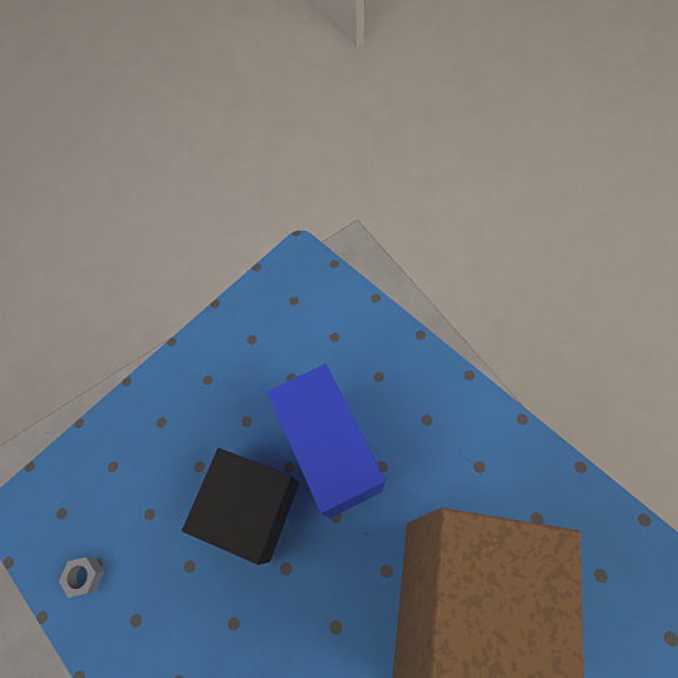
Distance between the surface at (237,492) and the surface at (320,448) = 0.08 m
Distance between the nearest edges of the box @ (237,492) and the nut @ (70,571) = 0.08 m
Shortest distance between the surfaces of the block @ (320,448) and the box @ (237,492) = 0.01 m
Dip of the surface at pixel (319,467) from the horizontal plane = 0°
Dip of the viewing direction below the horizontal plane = 68°
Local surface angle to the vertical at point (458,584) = 90°
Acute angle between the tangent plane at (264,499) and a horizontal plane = 0°
